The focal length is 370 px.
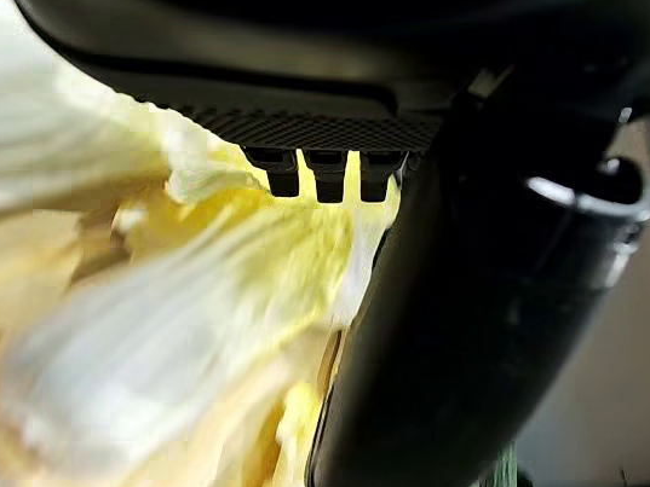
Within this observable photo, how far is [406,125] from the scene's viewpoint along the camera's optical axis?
0.065 metres

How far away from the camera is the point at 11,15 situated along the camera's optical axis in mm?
132

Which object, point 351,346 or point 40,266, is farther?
point 40,266

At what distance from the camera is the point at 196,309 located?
0.159 meters

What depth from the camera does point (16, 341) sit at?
123mm

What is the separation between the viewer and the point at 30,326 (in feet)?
0.414

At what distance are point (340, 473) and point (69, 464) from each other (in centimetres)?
9.8

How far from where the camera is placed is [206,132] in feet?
0.582

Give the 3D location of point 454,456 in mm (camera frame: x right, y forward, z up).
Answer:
(23, 62, -37)

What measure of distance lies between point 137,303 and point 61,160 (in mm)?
58

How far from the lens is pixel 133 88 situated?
64 mm

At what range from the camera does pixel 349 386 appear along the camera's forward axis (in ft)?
0.229

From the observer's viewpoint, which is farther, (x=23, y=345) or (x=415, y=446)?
(x=23, y=345)

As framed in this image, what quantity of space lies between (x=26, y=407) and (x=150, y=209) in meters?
0.087

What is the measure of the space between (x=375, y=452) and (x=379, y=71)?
0.211 ft

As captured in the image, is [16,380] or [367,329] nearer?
[367,329]

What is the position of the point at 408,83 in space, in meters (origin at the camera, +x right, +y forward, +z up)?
(0.012, 0.051, 0.023)
